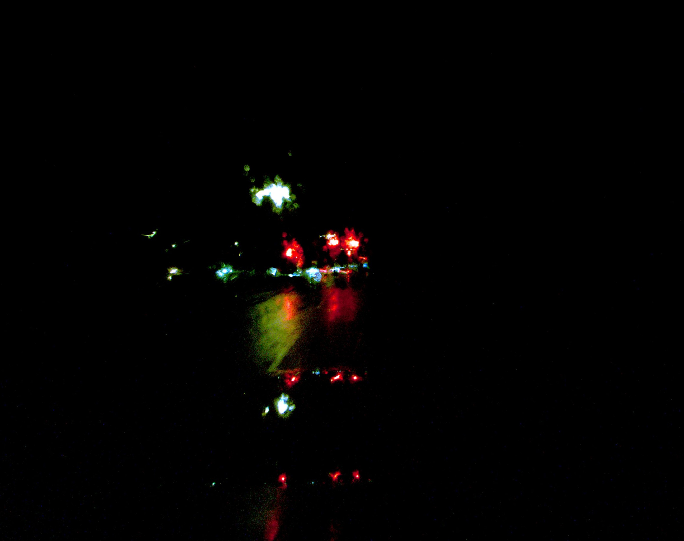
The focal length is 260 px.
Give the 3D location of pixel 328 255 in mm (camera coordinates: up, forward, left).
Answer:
(2946, 56384, 4014)

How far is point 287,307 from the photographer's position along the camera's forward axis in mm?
9908

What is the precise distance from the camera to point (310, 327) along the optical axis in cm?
689

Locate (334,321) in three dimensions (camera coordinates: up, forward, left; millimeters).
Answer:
(-1521, 7494, 369)

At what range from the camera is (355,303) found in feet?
37.2

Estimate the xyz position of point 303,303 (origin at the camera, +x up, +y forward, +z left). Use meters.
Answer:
(-1.50, 11.19, 1.87)

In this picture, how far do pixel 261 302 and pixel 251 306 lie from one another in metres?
1.00

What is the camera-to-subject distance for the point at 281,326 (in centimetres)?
680

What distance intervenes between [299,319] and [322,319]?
684 millimetres

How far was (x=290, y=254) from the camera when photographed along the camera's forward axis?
34699mm

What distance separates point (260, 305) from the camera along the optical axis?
34.5 ft

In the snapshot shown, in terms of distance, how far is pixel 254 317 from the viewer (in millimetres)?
8177

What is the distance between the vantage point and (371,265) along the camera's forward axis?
46529 millimetres

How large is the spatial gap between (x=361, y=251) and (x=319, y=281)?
46.6ft

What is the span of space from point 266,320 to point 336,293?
27.3ft

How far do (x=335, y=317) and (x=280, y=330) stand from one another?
202 cm

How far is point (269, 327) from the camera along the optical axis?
677 cm
